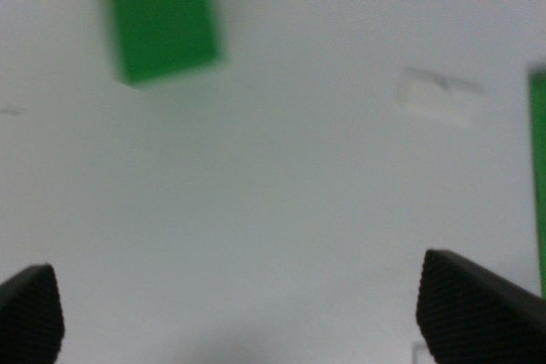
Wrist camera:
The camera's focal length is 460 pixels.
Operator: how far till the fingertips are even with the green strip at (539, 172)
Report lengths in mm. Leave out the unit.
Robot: 176
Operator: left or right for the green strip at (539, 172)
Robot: right
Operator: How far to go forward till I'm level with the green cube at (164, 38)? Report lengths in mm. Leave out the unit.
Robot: 124
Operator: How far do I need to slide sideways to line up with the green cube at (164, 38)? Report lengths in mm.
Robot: 34 left
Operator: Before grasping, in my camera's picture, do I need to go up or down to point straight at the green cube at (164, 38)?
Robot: up
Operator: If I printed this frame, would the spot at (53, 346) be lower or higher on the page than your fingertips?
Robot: lower
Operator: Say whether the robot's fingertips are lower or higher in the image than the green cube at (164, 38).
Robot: lower
